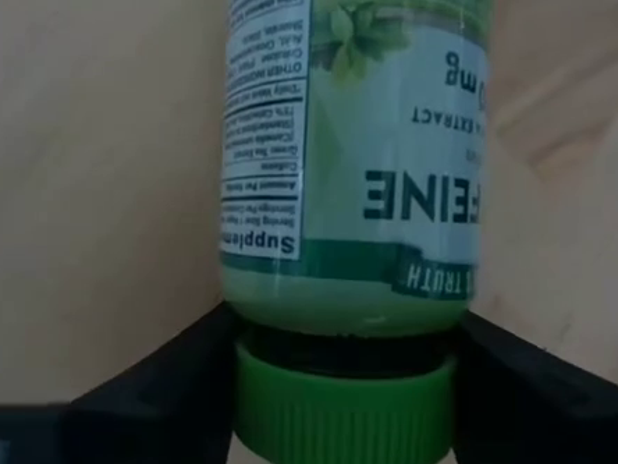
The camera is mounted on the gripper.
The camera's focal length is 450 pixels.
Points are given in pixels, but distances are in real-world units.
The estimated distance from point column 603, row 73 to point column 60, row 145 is 152 mm.
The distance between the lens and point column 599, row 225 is 139 mm.
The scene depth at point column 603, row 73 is 138 mm.
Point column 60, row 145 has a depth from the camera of 101 mm.
